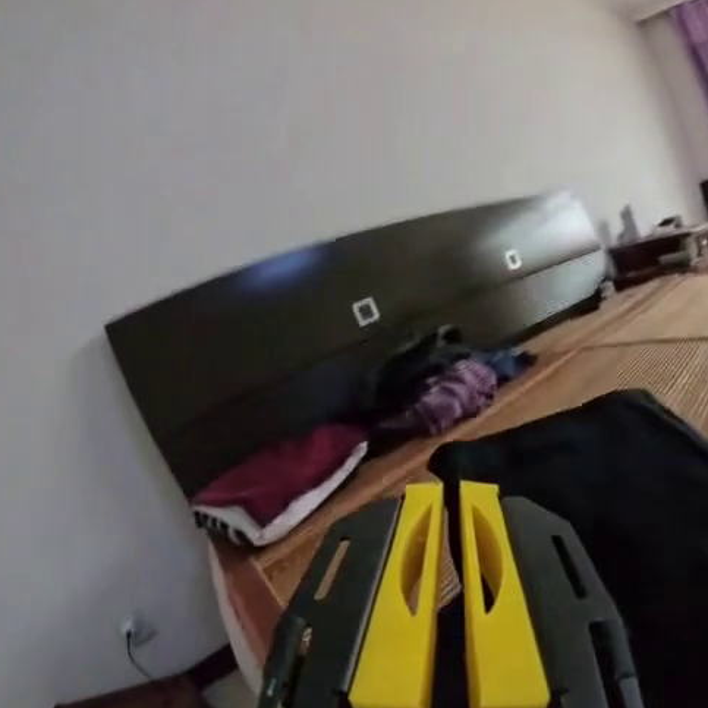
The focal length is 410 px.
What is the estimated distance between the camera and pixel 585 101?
7.194ft

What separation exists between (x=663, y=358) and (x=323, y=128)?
4.486 feet

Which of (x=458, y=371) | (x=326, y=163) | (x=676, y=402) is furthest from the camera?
(x=326, y=163)

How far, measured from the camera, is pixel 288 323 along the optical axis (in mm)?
1331

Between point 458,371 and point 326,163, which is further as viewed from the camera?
point 326,163

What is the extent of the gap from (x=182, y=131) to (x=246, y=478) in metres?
1.136

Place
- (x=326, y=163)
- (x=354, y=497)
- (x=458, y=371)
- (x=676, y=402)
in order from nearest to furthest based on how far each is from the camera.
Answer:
(x=676, y=402) < (x=354, y=497) < (x=458, y=371) < (x=326, y=163)

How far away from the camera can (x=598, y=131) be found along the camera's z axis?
2236mm

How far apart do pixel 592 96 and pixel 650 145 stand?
800mm

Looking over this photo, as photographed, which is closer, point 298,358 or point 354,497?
point 354,497

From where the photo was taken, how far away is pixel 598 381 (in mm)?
835

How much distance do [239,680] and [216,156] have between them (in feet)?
5.953

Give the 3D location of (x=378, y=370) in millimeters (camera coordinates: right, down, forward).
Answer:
(74, 47, 1245)

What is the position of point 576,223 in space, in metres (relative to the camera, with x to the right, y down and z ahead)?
(1.156, -0.753, 1.994)

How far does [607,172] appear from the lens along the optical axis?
2.242m

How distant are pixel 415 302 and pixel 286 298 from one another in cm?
46.2

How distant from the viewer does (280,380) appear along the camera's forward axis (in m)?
1.294

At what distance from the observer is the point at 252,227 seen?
53.62 inches

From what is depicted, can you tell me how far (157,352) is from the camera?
3.912ft

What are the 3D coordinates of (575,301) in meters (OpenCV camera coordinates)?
(1.063, -0.294, 1.841)

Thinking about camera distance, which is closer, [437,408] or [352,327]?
[437,408]

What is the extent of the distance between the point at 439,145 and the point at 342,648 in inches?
75.00

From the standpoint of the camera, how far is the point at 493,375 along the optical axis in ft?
3.607
